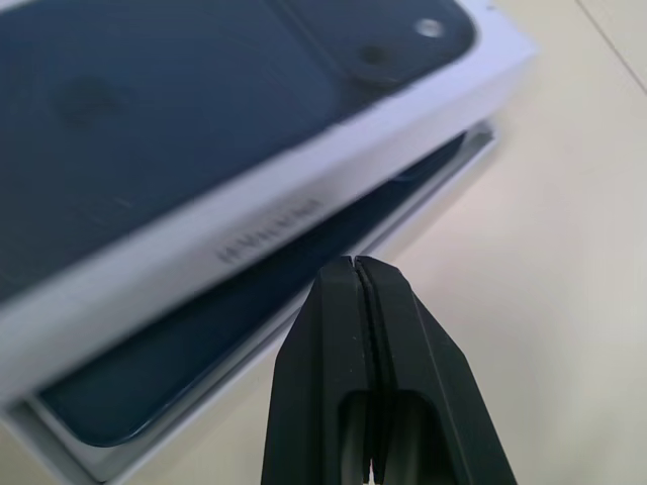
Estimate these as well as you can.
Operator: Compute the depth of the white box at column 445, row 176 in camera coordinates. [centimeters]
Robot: It's 14.6 cm away.
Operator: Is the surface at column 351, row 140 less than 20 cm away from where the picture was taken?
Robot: Yes
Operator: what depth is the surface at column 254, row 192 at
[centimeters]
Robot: 8.9 cm from the camera.
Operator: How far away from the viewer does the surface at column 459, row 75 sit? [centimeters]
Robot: The depth is 10.8 cm.
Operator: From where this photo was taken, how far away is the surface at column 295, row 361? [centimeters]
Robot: Somewhere near 6.4 cm.
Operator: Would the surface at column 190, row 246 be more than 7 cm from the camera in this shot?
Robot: Yes
